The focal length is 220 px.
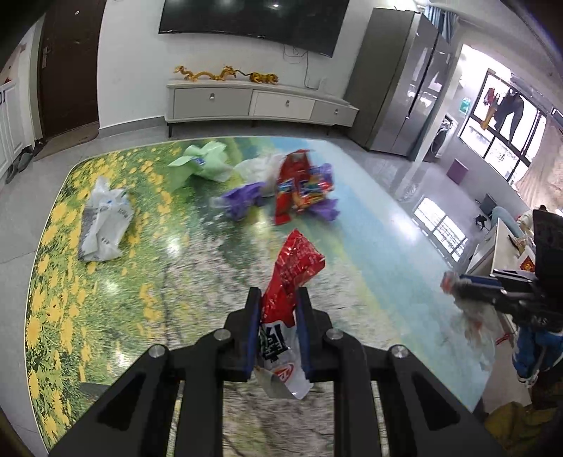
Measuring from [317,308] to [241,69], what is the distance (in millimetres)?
1932

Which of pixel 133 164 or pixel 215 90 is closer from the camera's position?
pixel 133 164

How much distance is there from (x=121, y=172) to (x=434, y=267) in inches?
20.08

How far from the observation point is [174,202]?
244mm

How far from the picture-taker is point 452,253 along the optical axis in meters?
1.174

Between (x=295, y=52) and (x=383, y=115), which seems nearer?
(x=295, y=52)

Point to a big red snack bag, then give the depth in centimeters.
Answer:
(303, 186), 24.0 centimeters

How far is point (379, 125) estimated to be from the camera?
182.4cm

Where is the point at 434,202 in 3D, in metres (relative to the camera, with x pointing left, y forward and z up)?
(-1.474, 1.698, 0.268)

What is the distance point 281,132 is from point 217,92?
688mm

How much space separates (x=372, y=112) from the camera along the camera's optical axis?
1.846m

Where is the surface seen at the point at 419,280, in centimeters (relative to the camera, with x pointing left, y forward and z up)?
(-18.8, 24.6, -6.9)

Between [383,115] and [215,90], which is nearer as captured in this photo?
[215,90]

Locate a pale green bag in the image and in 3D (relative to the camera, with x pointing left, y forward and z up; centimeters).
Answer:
[202, 165], at (10.2, 26.2, 8.3)

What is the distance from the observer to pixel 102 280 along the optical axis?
0.151 meters

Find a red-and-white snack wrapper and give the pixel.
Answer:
(289, 281)

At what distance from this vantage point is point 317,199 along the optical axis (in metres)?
0.248

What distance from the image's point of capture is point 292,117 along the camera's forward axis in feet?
5.698

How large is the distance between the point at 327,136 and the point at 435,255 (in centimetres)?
196.8

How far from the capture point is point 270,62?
149.9 cm

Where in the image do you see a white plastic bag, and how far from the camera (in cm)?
[104,225], 16.2 cm
